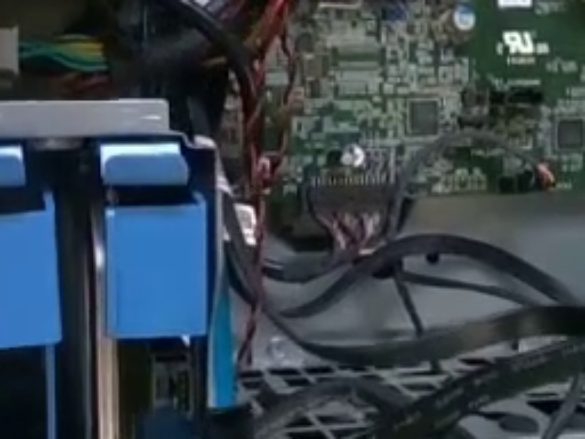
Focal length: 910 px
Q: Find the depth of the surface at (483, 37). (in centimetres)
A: 34.5
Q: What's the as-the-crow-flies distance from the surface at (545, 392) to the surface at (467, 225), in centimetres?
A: 7.4
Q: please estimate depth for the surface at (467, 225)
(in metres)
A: 0.363
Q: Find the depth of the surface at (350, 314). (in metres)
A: 0.351
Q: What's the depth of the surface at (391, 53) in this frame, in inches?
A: 13.1
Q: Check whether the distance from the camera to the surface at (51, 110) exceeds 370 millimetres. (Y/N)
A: N
